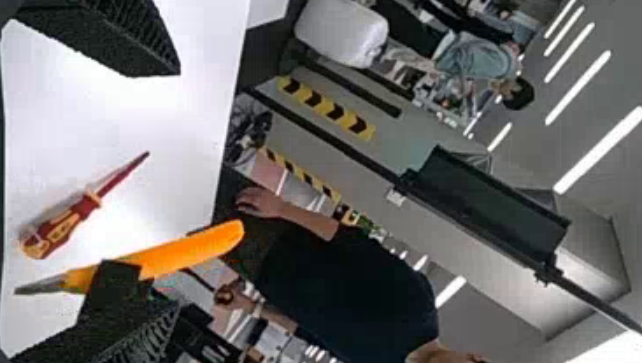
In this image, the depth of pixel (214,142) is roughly 0.75 metres.
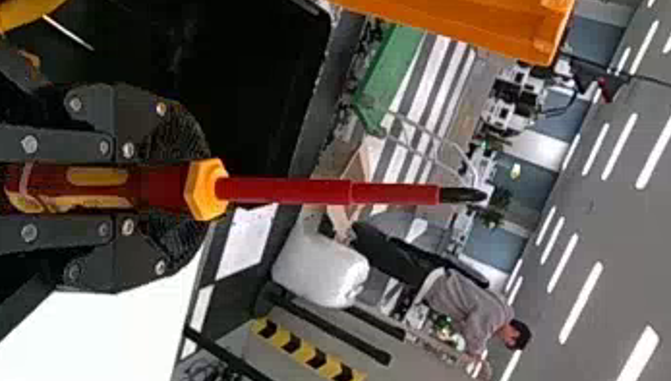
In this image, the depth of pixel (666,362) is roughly 3.18 metres.
